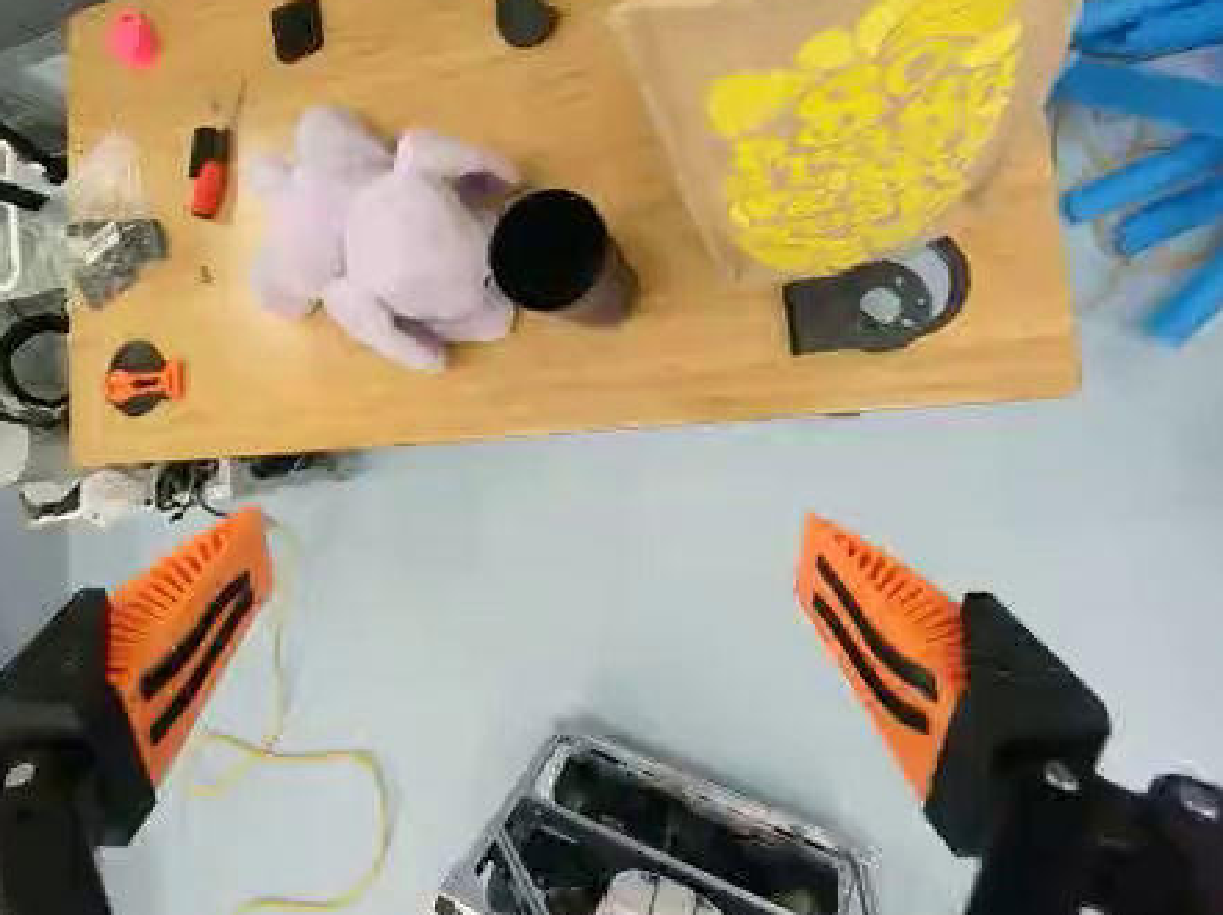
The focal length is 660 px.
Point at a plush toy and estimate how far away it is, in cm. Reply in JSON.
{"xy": [378, 234], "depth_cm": 51.7}
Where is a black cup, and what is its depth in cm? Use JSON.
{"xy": [556, 259], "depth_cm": 56.6}
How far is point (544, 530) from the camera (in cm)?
137.5
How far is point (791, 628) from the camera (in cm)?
122.6
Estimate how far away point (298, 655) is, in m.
1.545
